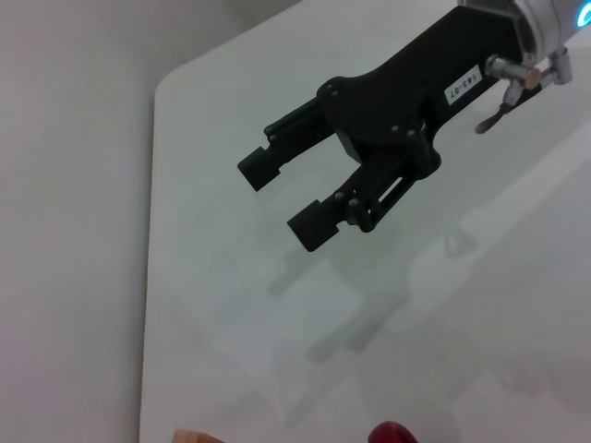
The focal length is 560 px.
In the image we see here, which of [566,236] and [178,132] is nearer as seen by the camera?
[566,236]

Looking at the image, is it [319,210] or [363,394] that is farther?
[363,394]

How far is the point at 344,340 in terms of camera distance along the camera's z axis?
0.365 meters

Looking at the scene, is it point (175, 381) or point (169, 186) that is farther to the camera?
point (169, 186)

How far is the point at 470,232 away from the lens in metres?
0.358

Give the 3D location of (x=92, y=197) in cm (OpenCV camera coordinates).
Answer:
(-17.3, -2.3, 50.0)

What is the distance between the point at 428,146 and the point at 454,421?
0.500ft

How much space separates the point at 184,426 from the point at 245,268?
0.123m

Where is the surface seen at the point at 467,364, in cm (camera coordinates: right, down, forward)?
(10.1, 7.9, 31.8)

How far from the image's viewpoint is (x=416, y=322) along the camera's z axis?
1.134 feet

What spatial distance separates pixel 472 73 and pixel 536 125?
0.416ft

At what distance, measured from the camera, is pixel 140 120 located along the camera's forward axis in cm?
60.8

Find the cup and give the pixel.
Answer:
[392,432]

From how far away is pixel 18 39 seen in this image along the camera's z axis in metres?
0.474

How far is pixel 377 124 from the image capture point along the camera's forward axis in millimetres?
264

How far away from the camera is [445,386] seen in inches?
12.51

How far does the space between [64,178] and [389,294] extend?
287 millimetres

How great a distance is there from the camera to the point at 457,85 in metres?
0.270
